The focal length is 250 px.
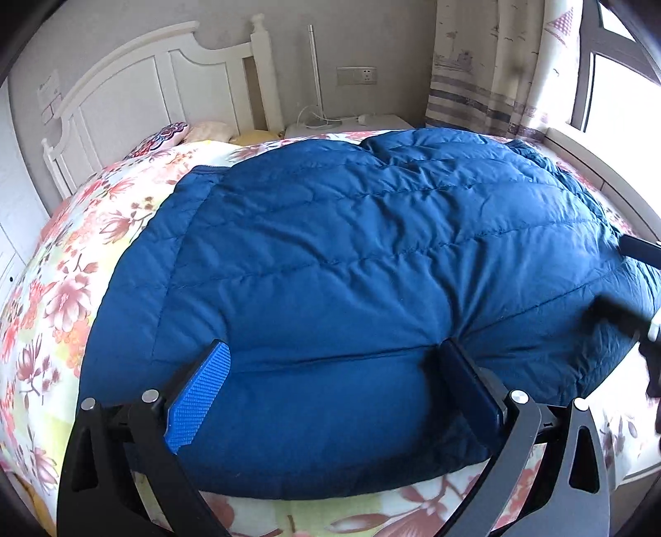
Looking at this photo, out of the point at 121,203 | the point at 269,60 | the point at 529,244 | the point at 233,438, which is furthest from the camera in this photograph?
the point at 269,60

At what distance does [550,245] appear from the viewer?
4.77 inches

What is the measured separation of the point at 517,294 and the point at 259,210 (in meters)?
0.168

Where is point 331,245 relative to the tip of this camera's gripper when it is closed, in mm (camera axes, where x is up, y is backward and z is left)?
(50, -8, 0)

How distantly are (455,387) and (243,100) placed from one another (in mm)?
1166

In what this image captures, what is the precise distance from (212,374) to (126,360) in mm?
61

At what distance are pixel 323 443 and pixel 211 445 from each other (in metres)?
0.050

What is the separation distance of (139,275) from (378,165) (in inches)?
7.81

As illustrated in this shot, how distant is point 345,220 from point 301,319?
0.065m

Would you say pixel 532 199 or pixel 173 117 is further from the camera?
pixel 173 117

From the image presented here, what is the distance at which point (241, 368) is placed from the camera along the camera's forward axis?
10.9 cm

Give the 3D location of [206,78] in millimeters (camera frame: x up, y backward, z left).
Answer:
(815, -735, 524)

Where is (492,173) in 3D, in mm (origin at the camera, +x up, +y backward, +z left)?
(81, -167, -130)

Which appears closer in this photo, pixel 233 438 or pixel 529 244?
pixel 233 438

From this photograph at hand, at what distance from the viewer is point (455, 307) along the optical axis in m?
0.115

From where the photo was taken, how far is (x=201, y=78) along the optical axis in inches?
28.69

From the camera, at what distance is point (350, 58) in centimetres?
78.4

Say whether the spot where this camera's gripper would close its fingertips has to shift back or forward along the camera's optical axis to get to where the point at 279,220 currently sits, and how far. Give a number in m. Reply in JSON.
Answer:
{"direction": "forward", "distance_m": 0.025}

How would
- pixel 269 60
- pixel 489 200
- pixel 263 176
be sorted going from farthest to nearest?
pixel 269 60 → pixel 263 176 → pixel 489 200

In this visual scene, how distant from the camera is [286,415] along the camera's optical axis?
0.308 feet

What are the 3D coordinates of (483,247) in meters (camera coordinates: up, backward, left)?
(0.015, -0.127, -0.086)

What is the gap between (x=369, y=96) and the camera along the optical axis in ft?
3.028

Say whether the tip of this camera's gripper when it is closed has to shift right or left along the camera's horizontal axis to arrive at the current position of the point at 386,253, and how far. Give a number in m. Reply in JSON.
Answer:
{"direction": "right", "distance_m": 0.029}

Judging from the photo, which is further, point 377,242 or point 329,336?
point 377,242

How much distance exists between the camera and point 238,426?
0.090m

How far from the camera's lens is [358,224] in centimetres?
14.6

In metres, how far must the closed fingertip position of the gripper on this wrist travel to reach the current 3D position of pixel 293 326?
0.026
